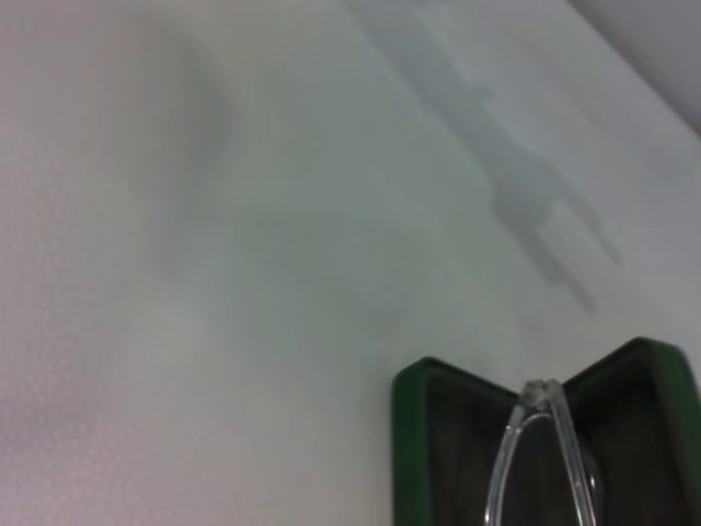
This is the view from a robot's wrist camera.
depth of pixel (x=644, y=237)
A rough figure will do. Approx. 493 millimeters.
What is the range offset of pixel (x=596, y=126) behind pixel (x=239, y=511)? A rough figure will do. Approx. 348 millimeters.
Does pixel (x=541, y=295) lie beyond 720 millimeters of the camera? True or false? False.
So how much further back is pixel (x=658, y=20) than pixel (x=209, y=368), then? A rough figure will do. Approx. 450 millimeters.
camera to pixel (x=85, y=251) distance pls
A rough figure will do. Approx. 201 millimeters.
